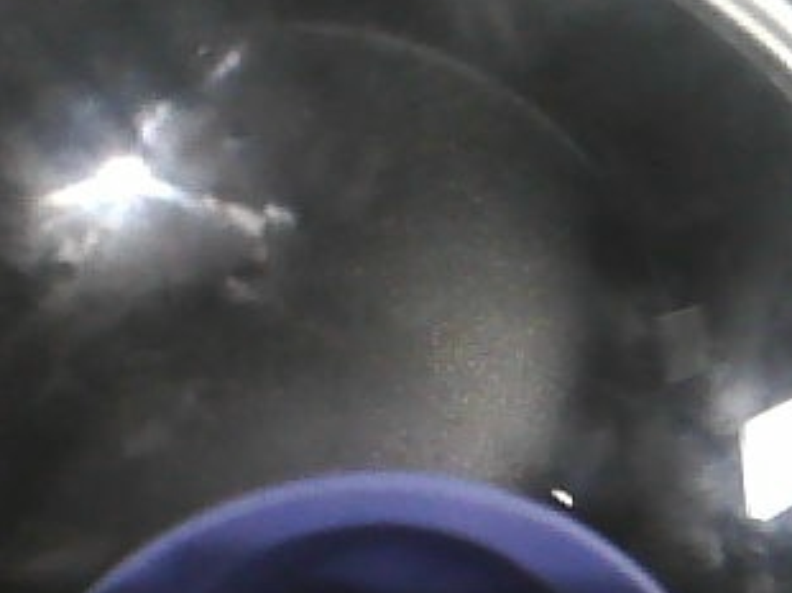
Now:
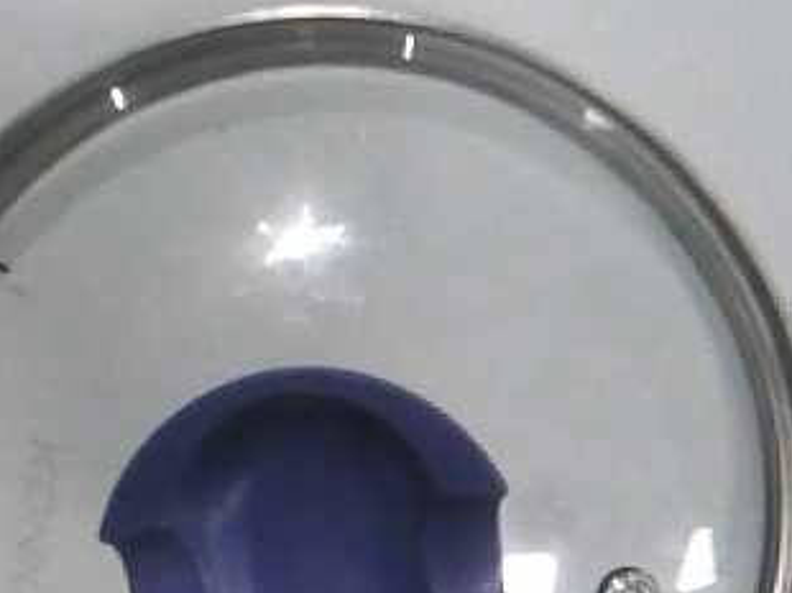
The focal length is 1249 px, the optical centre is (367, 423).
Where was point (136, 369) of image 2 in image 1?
out of view
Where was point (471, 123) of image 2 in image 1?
out of view
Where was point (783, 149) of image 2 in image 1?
out of view
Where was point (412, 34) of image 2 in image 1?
out of view
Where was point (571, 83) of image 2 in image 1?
out of view
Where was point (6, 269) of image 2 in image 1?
out of view
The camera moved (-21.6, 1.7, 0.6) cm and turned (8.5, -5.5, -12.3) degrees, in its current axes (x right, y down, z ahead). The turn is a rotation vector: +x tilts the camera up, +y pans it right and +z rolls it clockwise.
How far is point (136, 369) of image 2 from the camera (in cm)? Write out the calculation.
Match in image 1: out of view, so can't triangulate
Depth ≈ 22.8 cm
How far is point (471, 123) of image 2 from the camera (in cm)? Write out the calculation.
Match in image 1: out of view, so can't triangulate
Depth ≈ 22.1 cm
